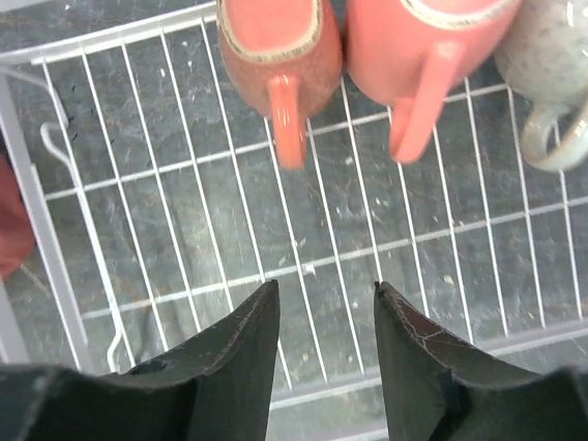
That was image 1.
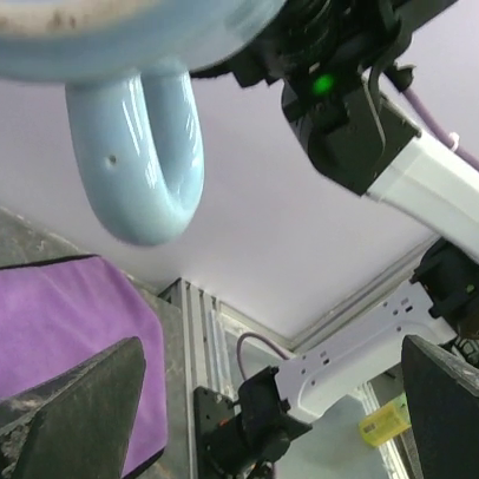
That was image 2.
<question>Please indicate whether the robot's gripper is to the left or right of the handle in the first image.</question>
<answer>Left.</answer>
